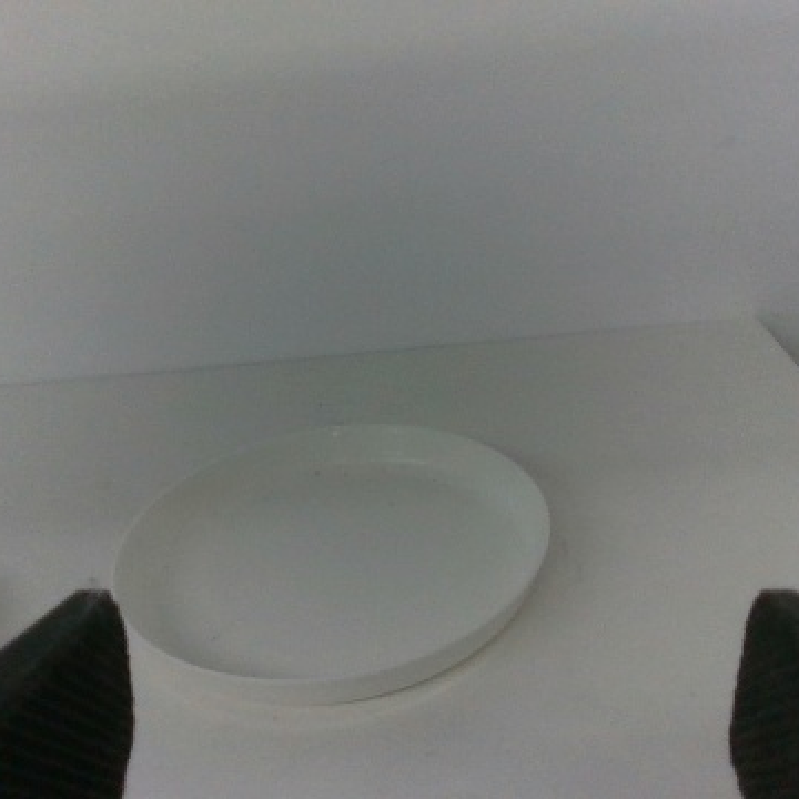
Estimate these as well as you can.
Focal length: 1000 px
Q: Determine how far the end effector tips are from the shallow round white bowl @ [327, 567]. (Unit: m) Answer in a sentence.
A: Distance from the claw tips to the shallow round white bowl @ [327, 567] is estimated at 0.324 m.
